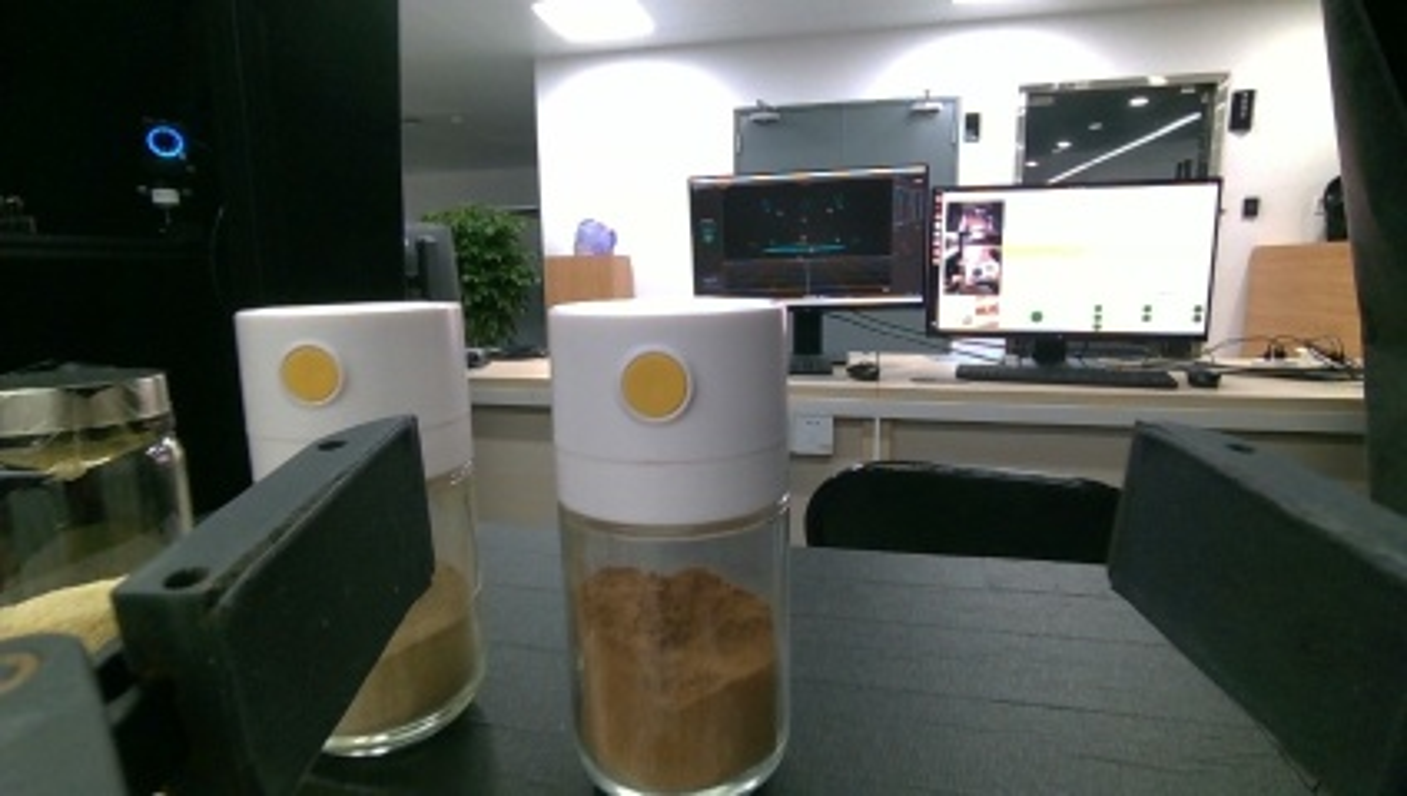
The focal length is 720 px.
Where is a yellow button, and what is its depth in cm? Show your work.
Location: (658, 373)
Endpoints: (622, 386), (688, 386)
Span in the image = 688 - 622 = 66 px
True span ≈ 1.4 cm
Distance = focal length * true span / span in the image = 720 * 1.4 / 66 = 15.3 cm
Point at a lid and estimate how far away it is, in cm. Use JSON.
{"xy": [61, 399], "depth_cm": 21.9}
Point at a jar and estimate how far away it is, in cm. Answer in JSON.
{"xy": [94, 489], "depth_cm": 22.6}
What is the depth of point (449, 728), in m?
0.220
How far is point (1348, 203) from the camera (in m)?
1.059
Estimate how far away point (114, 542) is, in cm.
23.2
